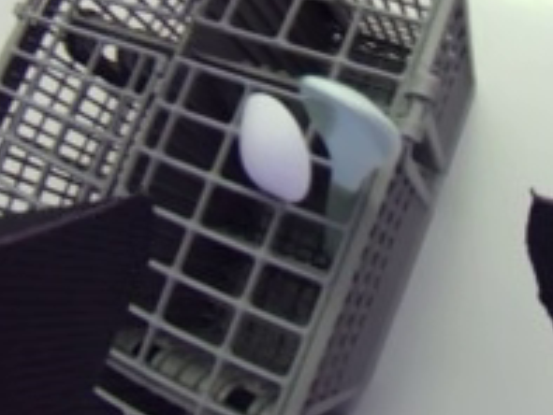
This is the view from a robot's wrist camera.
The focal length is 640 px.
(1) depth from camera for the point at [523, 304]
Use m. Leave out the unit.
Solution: 0.25
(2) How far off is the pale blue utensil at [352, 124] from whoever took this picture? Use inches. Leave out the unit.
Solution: 5
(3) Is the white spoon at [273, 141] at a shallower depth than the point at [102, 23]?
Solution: Yes.
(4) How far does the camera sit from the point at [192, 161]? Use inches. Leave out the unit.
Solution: 7
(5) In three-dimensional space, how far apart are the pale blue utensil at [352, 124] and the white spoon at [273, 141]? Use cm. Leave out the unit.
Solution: 2
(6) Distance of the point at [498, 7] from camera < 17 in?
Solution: Yes.
